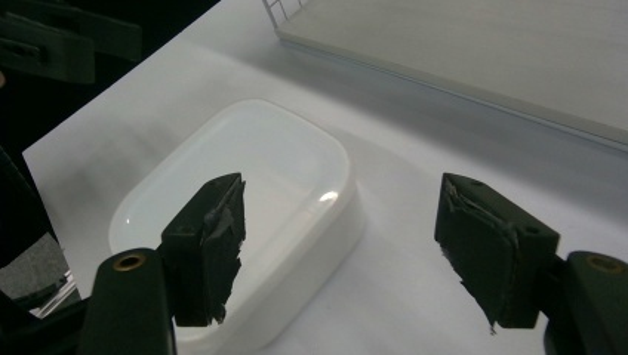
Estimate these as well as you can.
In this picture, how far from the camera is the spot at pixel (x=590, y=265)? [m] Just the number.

0.062

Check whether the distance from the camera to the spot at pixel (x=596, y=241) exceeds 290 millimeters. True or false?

False.

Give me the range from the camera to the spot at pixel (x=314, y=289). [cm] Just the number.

19.4

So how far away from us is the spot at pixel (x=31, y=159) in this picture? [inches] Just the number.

14.8

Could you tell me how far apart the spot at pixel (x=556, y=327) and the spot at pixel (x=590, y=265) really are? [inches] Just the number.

0.6

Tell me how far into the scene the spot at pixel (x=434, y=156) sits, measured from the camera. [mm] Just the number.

219

